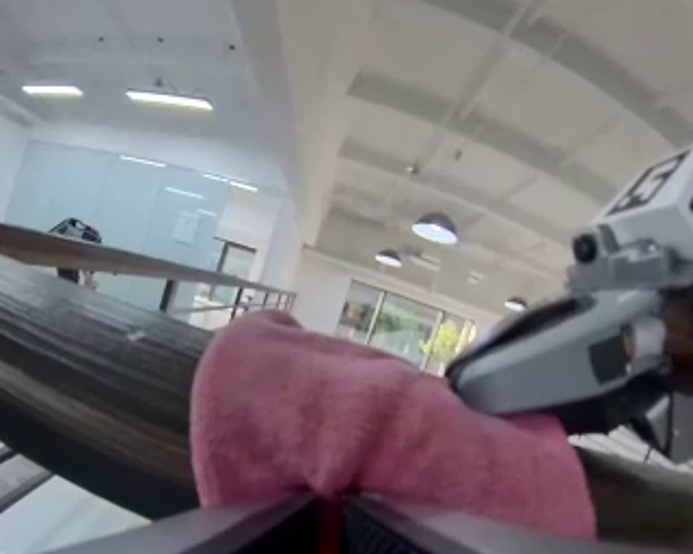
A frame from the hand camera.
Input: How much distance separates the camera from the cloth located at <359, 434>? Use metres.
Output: 0.103
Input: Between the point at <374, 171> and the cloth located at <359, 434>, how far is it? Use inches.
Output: 216.9
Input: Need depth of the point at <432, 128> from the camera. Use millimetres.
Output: 4027
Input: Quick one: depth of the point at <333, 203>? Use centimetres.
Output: 682.1
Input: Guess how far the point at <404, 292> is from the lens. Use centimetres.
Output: 684.9
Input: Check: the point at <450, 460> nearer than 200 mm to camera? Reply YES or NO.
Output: YES
